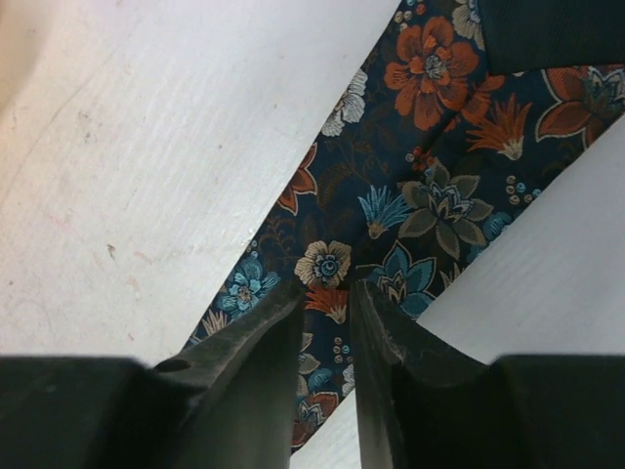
Determine whether the point at (508, 388) is positioned farther from the camera than the point at (325, 120). Yes or no?
no
How far is the point at (197, 172) from me, looking through this camera?
178 millimeters
What is the distance between the camera and the point at (254, 146)?
169 millimeters
The point at (502, 42) is how far from the camera?
131 millimeters
How far back from the lens is the point at (40, 197)?
202 millimeters
What depth would a depth sensor at the camera report for the point at (437, 25)?
135 millimeters
How far is the point at (502, 42) from the point at (40, 197)?
205 millimeters
